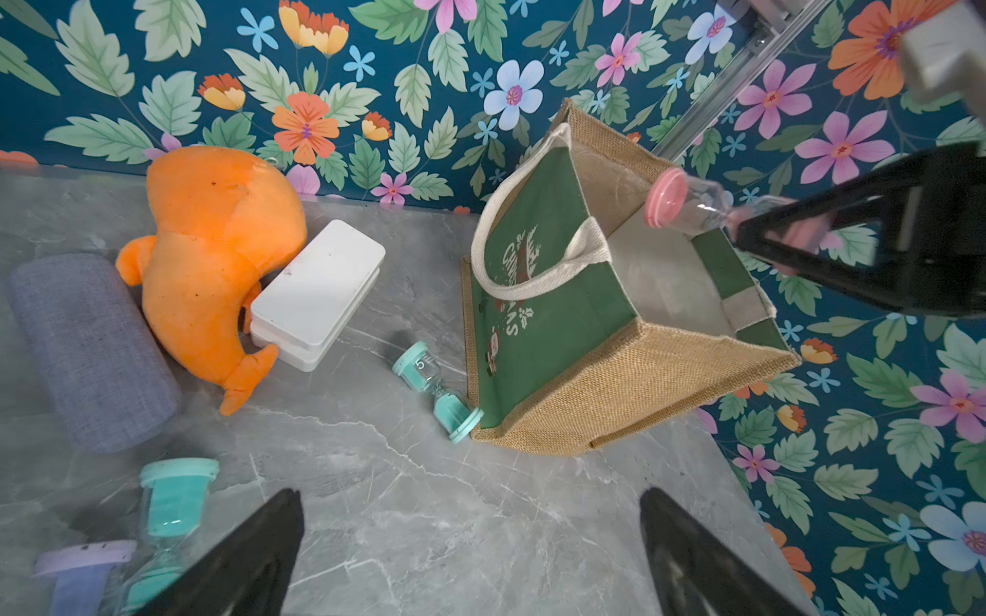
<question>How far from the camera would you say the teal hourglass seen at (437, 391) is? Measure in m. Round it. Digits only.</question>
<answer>0.37</answer>
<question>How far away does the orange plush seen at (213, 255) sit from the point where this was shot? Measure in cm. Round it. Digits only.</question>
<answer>28</answer>
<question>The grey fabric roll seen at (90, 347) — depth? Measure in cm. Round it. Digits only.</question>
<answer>24</answer>
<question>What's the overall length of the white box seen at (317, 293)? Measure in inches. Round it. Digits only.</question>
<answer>5</answer>
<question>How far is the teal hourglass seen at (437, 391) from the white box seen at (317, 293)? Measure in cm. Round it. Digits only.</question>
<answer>15</answer>
